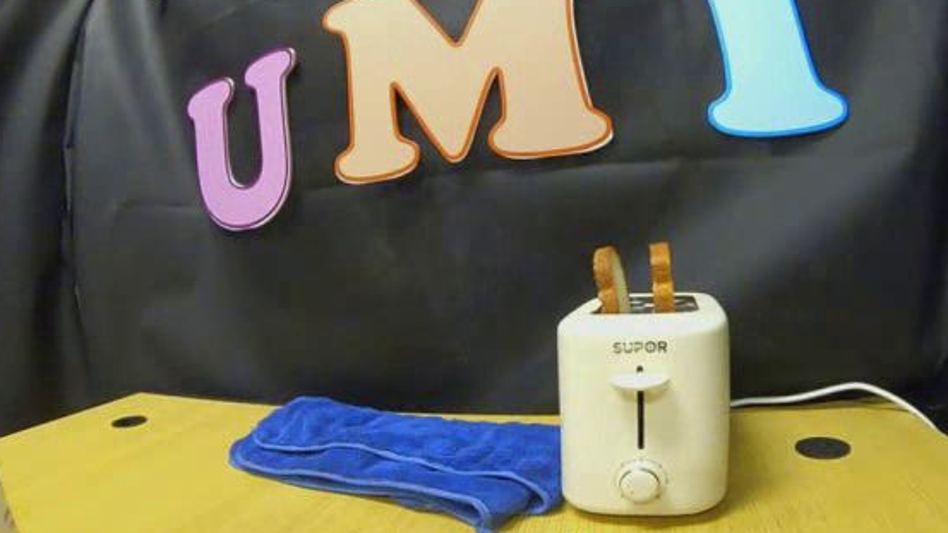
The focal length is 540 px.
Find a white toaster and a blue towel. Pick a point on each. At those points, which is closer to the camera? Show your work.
White toaster: pixel (642, 360), depth ≈ 36.4 cm
Blue towel: pixel (475, 472), depth ≈ 43.3 cm
Comparison: 36.4 < 43.3
Answer: white toaster
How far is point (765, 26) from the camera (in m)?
0.55
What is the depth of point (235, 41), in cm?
76.8
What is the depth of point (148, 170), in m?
0.84
